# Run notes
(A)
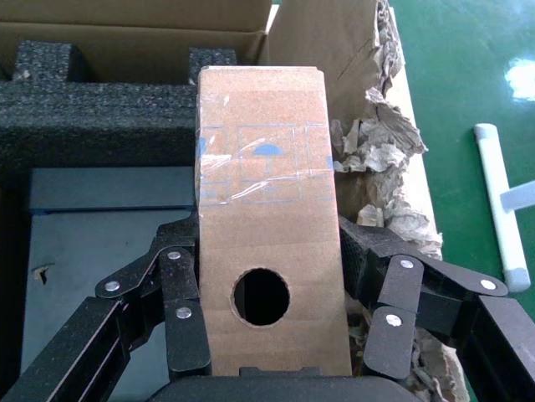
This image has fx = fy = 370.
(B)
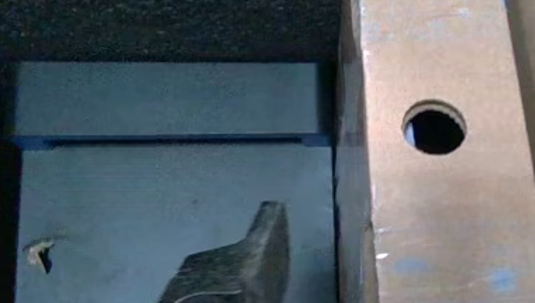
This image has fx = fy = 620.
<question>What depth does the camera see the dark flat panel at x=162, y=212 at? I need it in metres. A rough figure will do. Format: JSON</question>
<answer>{"value_m": 0.31}</answer>
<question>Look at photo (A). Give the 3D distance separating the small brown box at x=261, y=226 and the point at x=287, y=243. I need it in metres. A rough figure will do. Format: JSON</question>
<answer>{"value_m": 0.01}</answer>
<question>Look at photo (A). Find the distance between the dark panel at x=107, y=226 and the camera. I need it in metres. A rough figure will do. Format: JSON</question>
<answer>{"value_m": 0.31}</answer>
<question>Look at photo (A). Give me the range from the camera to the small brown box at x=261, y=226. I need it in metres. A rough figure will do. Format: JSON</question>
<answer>{"value_m": 0.13}</answer>
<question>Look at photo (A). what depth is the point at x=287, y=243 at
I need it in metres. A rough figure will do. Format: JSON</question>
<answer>{"value_m": 0.13}</answer>
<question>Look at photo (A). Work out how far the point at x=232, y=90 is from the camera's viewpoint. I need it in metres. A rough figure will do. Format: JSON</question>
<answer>{"value_m": 0.14}</answer>
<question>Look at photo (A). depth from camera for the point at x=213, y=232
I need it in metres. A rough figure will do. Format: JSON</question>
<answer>{"value_m": 0.12}</answer>
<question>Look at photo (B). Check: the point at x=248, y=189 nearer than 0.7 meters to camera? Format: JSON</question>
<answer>{"value": true}</answer>
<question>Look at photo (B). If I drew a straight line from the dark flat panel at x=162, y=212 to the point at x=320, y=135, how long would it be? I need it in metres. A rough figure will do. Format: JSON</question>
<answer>{"value_m": 0.08}</answer>
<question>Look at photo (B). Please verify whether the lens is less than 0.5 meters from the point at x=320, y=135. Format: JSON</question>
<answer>{"value": true}</answer>
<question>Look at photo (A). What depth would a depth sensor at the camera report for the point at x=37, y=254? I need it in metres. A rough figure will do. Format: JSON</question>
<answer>{"value_m": 0.29}</answer>
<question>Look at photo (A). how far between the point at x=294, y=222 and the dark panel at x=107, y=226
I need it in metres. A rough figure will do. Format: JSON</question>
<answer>{"value_m": 0.24}</answer>
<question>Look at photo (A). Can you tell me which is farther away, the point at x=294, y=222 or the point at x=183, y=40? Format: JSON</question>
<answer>{"value": "point at x=183, y=40"}</answer>
